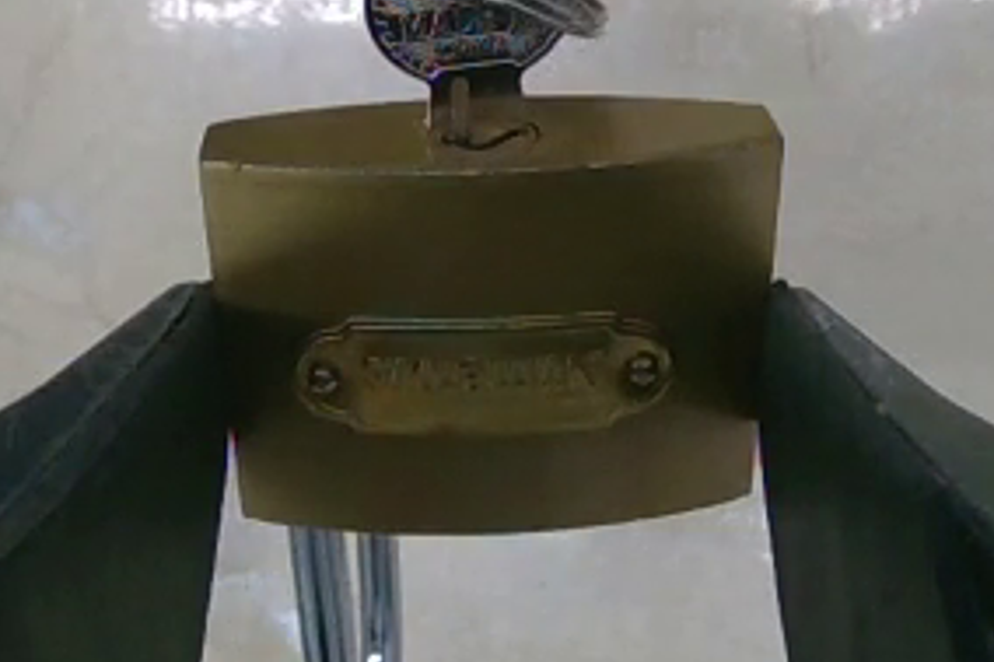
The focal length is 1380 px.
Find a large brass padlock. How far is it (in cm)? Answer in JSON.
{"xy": [495, 292], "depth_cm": 13.2}
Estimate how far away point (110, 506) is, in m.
0.097
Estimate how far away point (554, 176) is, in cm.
12.9
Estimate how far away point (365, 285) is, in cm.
13.3
